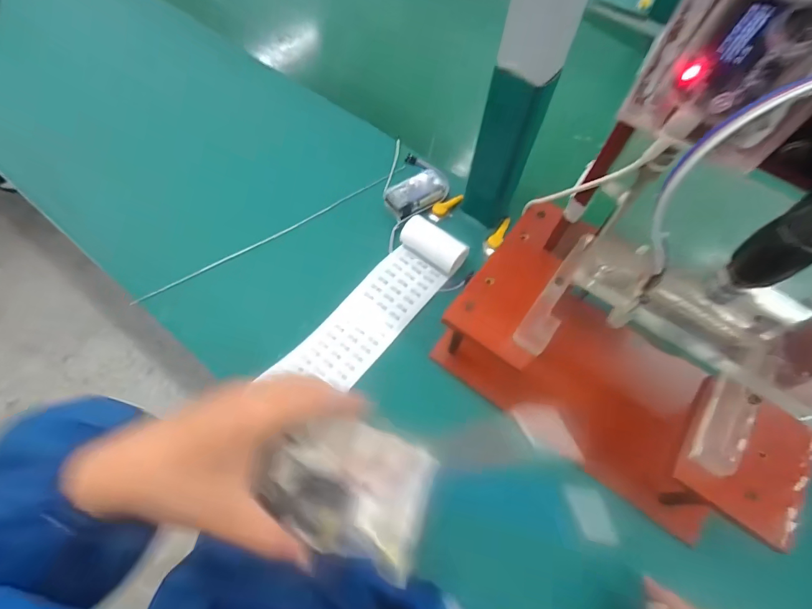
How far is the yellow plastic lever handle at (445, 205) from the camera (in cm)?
46.5
